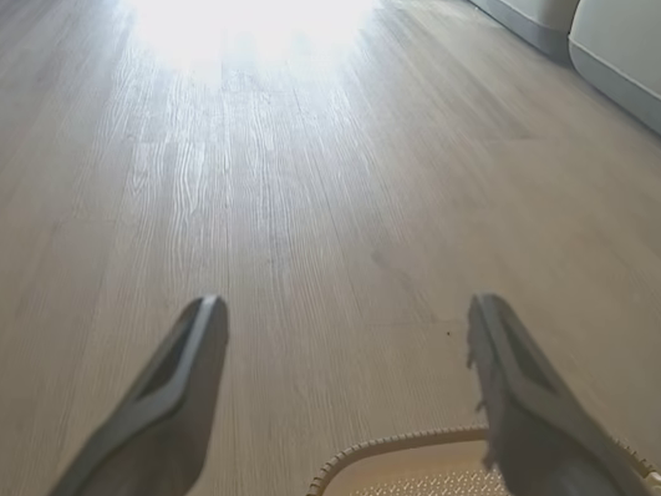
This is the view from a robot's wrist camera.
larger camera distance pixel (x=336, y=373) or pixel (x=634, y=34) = Pixel (x=634, y=34)
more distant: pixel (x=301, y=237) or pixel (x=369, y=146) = Pixel (x=369, y=146)
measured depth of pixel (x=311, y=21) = 2.12 m
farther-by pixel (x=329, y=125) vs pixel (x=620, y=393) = 0.66 m
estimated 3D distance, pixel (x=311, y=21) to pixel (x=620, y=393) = 1.73 m
